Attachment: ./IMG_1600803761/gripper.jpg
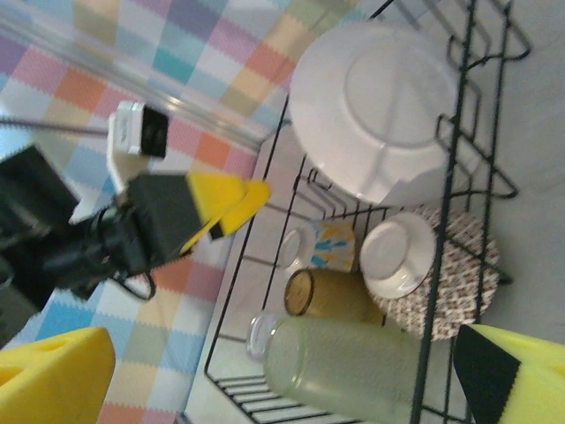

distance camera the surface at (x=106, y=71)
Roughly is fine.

85 cm

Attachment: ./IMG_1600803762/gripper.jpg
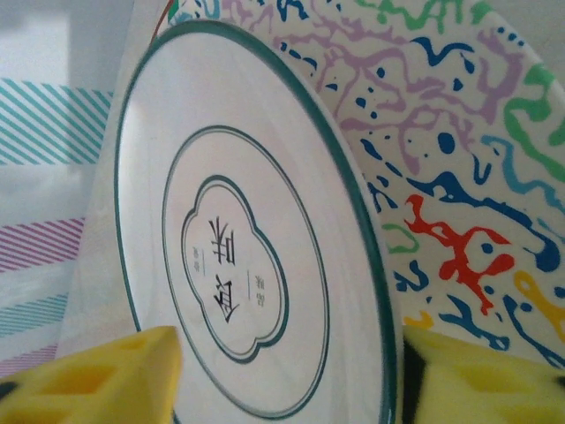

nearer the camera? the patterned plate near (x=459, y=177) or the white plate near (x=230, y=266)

the patterned plate

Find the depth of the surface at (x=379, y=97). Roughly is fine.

11 cm

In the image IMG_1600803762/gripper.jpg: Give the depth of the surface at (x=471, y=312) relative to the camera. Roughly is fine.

10 cm

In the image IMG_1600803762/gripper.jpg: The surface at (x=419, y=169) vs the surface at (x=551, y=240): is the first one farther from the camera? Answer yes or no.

yes

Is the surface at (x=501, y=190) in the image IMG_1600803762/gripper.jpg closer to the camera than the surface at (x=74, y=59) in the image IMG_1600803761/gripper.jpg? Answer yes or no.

yes

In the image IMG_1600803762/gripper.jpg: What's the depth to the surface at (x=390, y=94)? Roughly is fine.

10 cm

